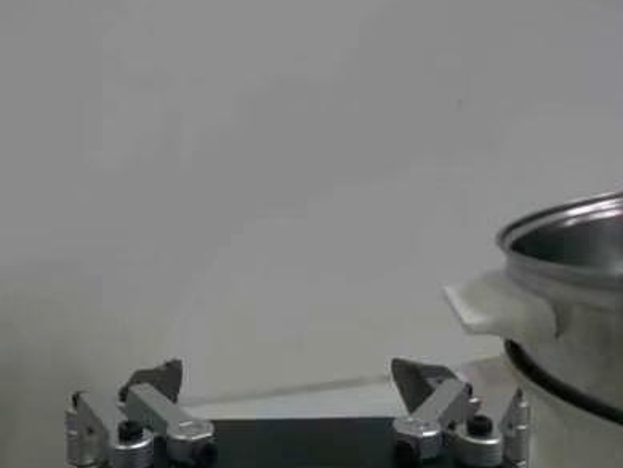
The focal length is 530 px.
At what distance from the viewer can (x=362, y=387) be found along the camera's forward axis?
671 mm

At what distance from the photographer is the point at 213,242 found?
66.5 cm

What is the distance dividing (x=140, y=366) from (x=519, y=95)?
1.904 feet

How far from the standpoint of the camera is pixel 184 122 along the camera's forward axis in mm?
645

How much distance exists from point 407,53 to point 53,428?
27.00 inches

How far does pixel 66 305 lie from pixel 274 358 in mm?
292

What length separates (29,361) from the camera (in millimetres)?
698

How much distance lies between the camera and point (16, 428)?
71.3cm

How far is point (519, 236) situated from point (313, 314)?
13.38 inches

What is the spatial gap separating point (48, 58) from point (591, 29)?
64.0cm

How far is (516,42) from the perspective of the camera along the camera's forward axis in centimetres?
61.5

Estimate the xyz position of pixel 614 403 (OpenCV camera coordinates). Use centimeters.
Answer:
(14.4, 8.1, 26.3)

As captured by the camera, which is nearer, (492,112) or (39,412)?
(492,112)

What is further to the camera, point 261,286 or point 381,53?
point 261,286

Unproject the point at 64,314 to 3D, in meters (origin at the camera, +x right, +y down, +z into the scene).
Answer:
(-0.337, 0.110, 0.686)

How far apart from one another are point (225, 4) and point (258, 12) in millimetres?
42

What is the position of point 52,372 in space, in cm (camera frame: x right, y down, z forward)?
(-36.4, 19.4, 69.9)

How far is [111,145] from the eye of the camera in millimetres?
653

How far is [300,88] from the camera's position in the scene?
0.634 meters

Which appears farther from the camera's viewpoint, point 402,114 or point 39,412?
point 39,412

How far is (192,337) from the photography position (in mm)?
684
